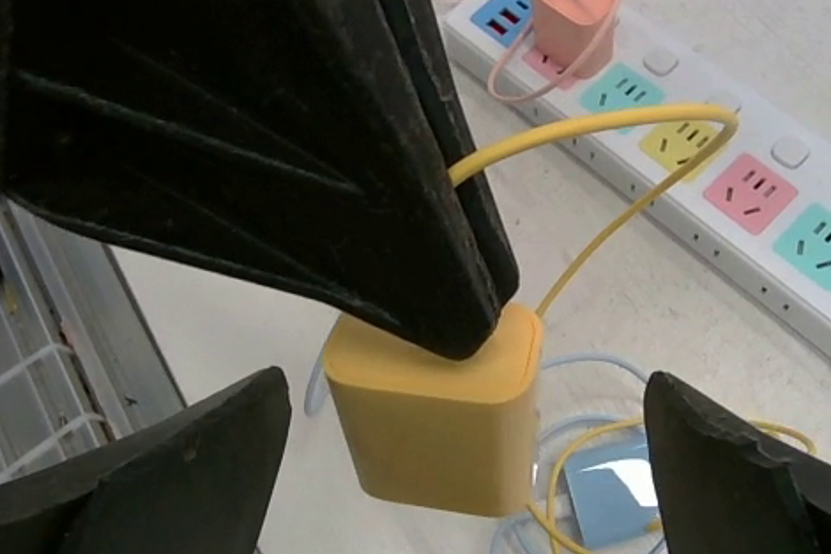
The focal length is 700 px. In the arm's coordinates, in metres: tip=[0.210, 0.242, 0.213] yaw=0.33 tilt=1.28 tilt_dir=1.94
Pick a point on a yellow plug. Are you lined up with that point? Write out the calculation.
Yellow plug: pixel (441, 430)
Spot straight below the gripper: (464, 386)
Offset right in the picture ~ -0.002 m
Offset up in the picture ~ -0.013 m
Picture right, in the arm's axes = (cos(yaw), sin(yaw)) = (cos(0.33), sin(0.33)) = (0.946, 0.324)
Picture up, in the arm's axes = (-sin(yaw), cos(yaw)) = (-0.324, 0.946)
Move = offset right * picture right + offset up * picture up = -0.002 * (0.946, 0.324) + (-0.013) * (-0.324, 0.946) = (0.002, -0.013) m
Target = tip + move = (0.210, 0.242) + (0.002, -0.013) = (0.212, 0.229) m
Length of the move = sqrt(0.002**2 + (-0.013)**2) = 0.013 m
Lined up (within 0.02 m)? 0.013 < 0.02, so yes
